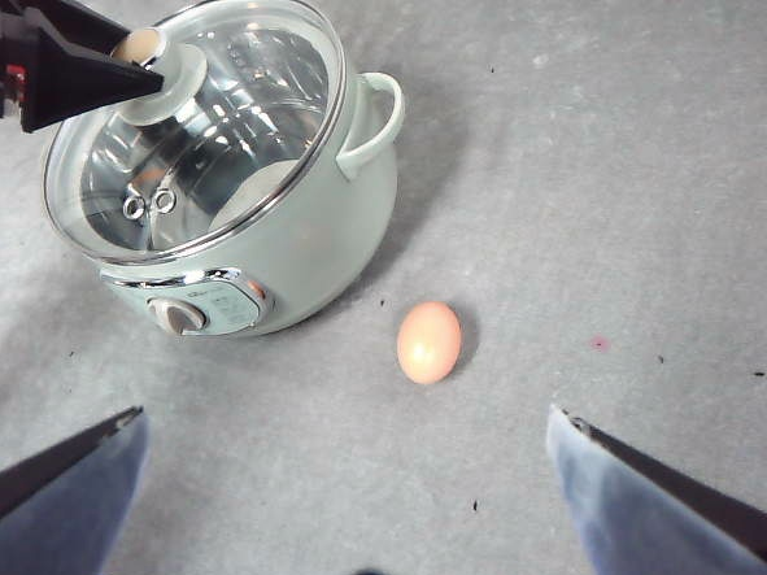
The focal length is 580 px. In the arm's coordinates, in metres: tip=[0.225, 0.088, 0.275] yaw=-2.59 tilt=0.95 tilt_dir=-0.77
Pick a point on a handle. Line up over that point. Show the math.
Handle: pixel (377, 123)
Going straight down, the gripper lands at: (496, 571)
Error right in the picture ≈ -0.036 m
Error up in the picture ≈ 0.260 m
Picture right, in the arm's axes = (cos(yaw), sin(yaw)) = (cos(-2.59), sin(-2.59)) = (-0.852, -0.524)
Picture up, in the arm's axes = (-sin(yaw), cos(yaw)) = (0.524, -0.852)
Move = error right * picture right + error up * picture up = -0.036 * (-0.852, -0.524) + 0.260 * (0.524, -0.852) = (0.167, -0.203) m
Goal = tip + move = (0.225, 0.088) + (0.167, -0.203) = (0.392, -0.115) m
Distance to move = sqrt(0.167^2 + (-0.203)^2) = 0.263 m
Lined up before the move (within 0.02 m)? 0.263 >= 0.02, so no
